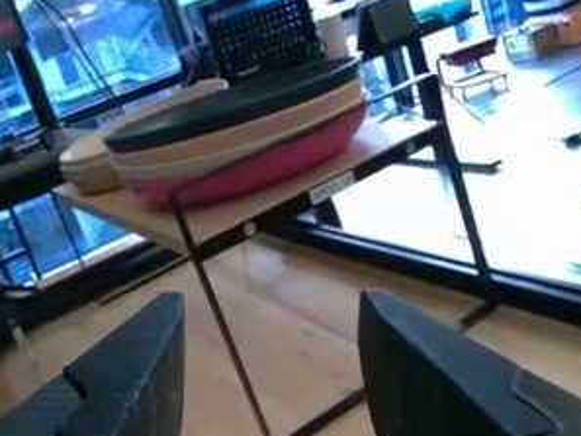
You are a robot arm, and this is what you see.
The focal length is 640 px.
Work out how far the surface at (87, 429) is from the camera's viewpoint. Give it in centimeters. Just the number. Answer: 6.0
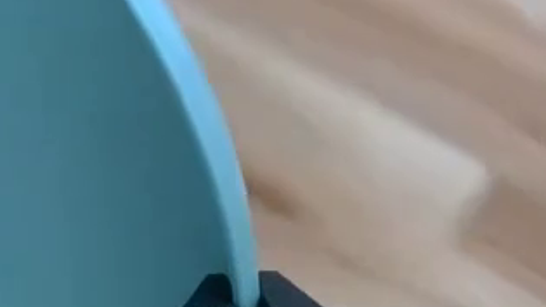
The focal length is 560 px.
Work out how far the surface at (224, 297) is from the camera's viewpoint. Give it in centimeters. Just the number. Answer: 9.1
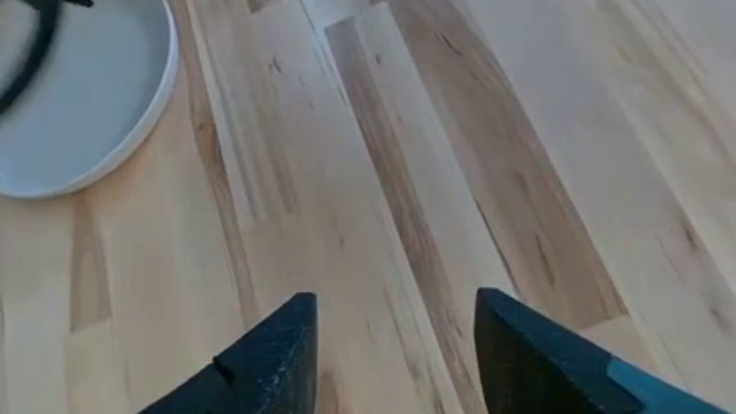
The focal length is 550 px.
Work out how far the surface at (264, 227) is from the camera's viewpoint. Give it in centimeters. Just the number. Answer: 32.2
